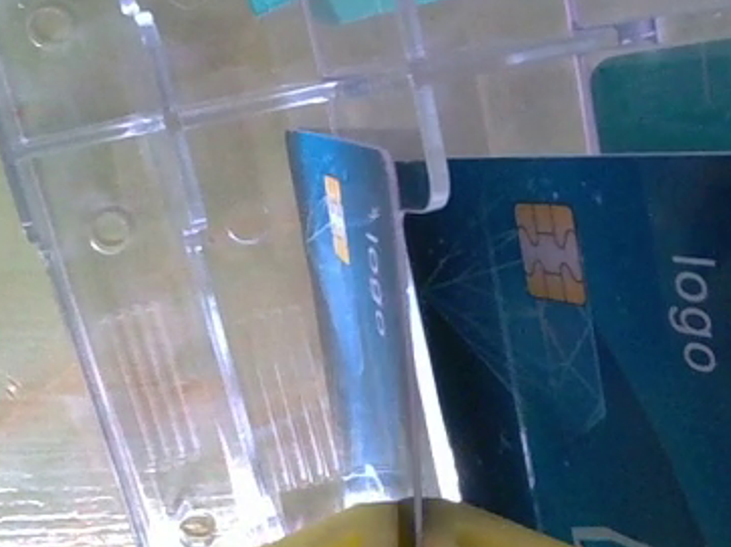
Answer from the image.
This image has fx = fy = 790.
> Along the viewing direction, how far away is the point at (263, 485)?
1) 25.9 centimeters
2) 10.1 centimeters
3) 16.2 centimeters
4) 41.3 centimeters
3
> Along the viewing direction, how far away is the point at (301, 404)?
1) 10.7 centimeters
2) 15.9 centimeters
2
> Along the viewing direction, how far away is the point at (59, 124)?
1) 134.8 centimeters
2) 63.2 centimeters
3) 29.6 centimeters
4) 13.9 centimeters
4
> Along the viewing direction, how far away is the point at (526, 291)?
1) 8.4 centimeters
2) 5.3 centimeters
1
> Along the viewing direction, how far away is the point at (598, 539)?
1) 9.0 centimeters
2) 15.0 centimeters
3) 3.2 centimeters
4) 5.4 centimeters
1
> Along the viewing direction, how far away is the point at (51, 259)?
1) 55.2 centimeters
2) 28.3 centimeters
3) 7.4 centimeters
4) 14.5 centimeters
4
